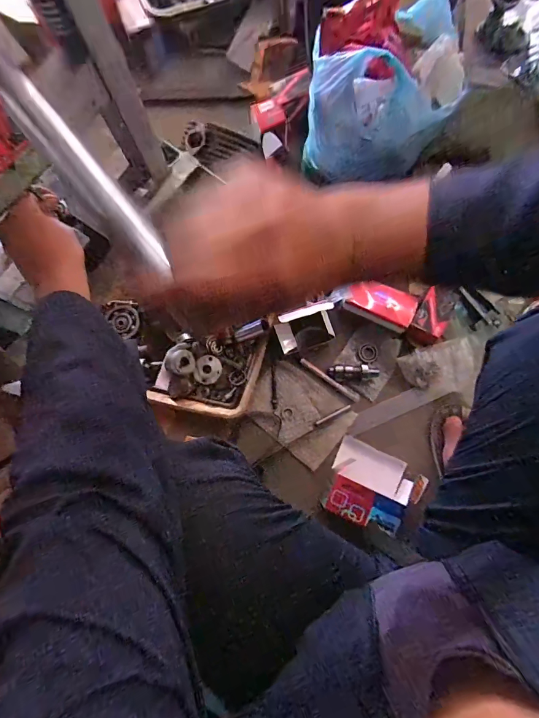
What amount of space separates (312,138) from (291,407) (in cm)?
48.8

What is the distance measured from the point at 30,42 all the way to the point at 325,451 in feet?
2.211

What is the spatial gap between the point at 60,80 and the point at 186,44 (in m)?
0.580

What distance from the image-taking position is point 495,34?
0.585 m

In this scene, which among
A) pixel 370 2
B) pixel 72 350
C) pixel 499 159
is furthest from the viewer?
pixel 499 159

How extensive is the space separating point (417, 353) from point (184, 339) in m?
0.437

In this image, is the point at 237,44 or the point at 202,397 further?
the point at 237,44

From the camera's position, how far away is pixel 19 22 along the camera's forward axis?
333 millimetres

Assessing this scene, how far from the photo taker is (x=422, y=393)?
2.284 ft

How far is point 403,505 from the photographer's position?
24.03 inches

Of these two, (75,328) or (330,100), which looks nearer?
(75,328)

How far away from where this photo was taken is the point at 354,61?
0.491m

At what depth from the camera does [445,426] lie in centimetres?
68.6

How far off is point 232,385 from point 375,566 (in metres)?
0.382

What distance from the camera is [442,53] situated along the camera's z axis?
50.1cm

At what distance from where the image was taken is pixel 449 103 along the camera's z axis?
20.09 inches

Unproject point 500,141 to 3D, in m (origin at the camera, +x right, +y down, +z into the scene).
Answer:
(0.408, -0.384, 0.650)

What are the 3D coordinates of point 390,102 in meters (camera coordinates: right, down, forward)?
(0.158, -0.335, 0.481)

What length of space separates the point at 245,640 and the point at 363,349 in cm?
54.2

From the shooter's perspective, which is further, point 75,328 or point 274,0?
point 274,0

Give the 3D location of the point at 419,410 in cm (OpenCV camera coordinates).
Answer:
(28.6, 9.9, 70.2)

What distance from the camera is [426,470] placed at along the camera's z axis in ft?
2.272

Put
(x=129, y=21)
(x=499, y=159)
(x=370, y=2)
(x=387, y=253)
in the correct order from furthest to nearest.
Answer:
(x=129, y=21)
(x=499, y=159)
(x=370, y=2)
(x=387, y=253)
